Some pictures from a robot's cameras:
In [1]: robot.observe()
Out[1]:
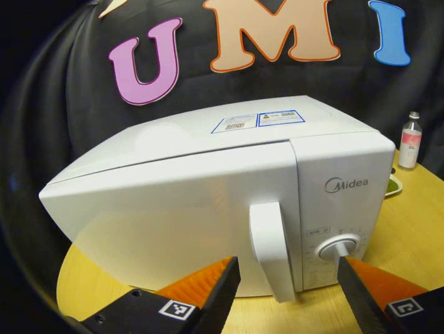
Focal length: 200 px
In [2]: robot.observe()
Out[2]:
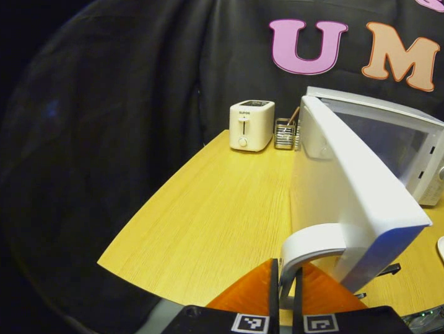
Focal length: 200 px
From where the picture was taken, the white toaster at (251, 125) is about 0.582 meters away.
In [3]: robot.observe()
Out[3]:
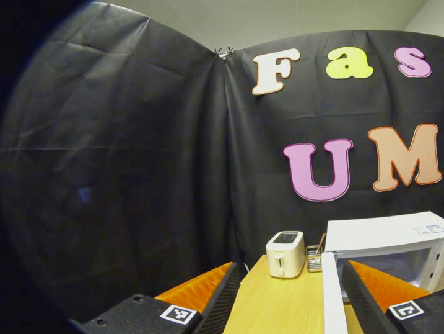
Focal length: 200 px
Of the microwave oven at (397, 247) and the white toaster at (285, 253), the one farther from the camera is the white toaster.
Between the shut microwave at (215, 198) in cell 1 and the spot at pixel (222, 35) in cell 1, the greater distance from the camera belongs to the spot at pixel (222, 35) in cell 1.
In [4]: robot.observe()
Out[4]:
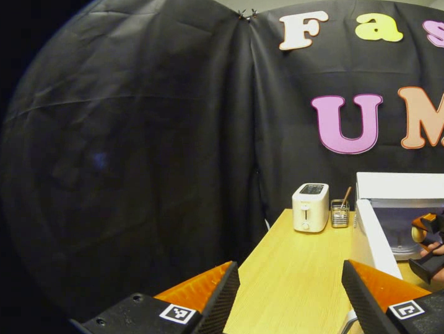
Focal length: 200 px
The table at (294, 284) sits 0.397 meters from the camera.
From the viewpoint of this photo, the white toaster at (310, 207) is 0.601 meters away.
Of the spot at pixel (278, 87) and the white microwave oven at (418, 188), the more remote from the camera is the spot at pixel (278, 87).
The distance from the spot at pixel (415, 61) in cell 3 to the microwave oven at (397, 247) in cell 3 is 0.979 meters.
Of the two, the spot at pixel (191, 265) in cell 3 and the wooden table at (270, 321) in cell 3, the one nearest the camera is the wooden table at (270, 321) in cell 3.
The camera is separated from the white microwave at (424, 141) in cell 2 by 0.261 meters.
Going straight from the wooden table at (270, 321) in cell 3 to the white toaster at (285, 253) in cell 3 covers 0.277 meters.
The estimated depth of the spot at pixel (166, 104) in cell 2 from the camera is 0.724 meters.
